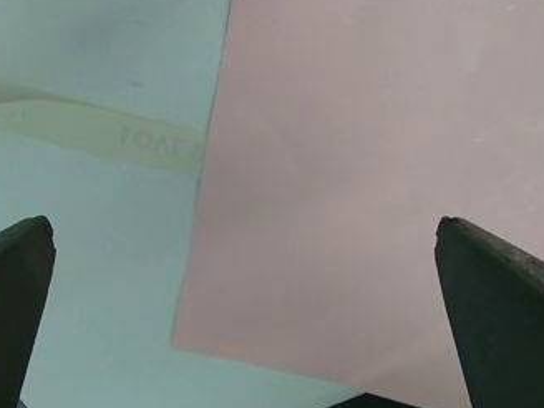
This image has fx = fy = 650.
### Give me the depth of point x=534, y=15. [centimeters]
29.7 centimeters

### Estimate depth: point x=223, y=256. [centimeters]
35.2 centimeters

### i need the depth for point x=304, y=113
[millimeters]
321 millimeters

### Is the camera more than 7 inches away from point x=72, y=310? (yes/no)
yes

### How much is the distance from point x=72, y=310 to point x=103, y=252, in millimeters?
43 millimeters

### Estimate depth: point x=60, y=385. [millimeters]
390 millimeters

